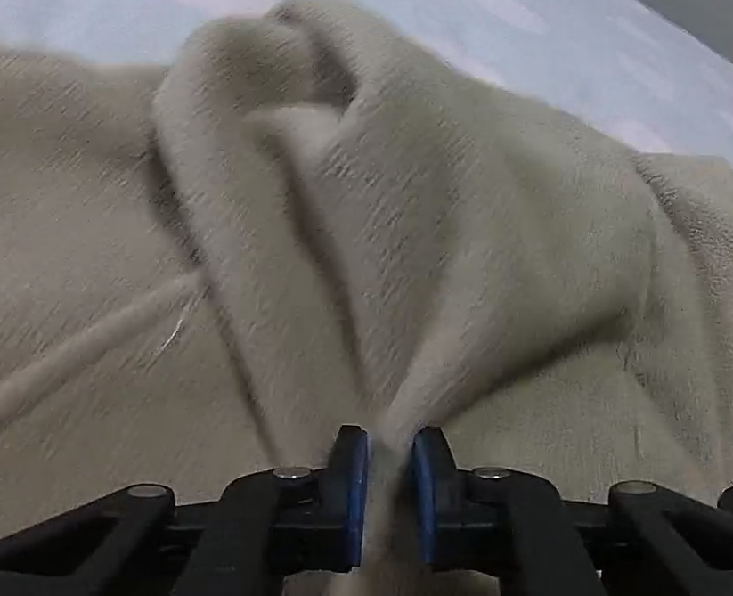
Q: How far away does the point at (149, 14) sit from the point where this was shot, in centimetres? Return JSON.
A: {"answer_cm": 27.5}
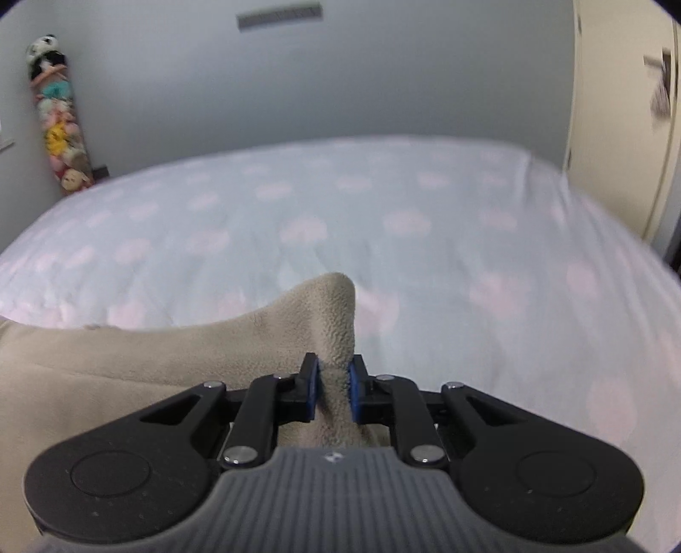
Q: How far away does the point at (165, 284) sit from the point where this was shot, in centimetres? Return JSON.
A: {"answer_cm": 35.3}
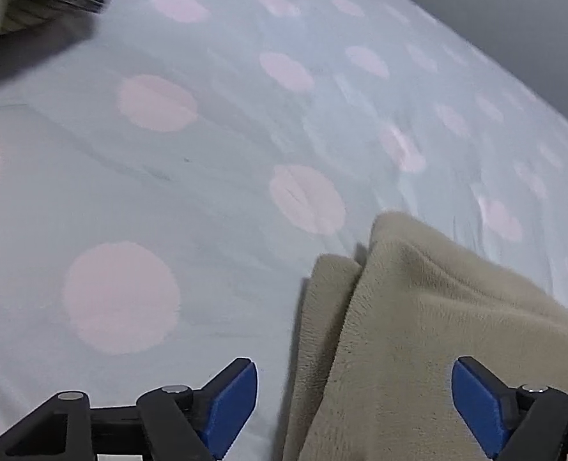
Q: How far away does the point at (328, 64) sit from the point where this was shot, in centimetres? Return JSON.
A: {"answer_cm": 58.5}
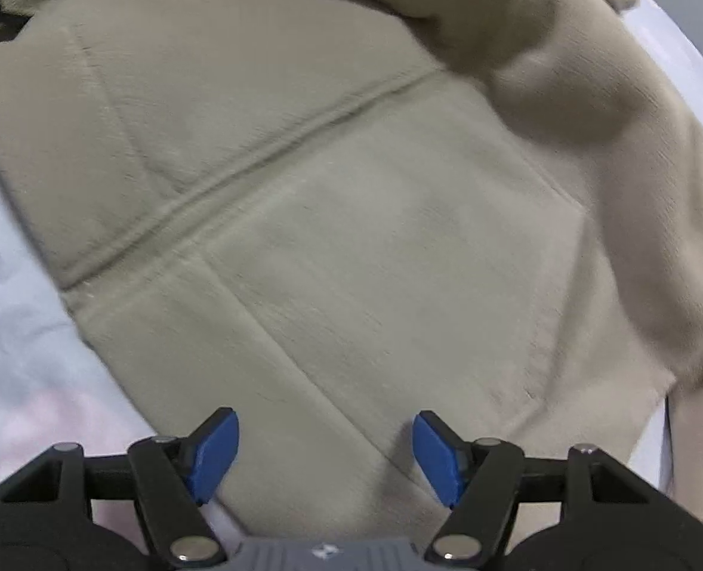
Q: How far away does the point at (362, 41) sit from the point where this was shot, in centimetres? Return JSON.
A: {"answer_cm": 23.2}
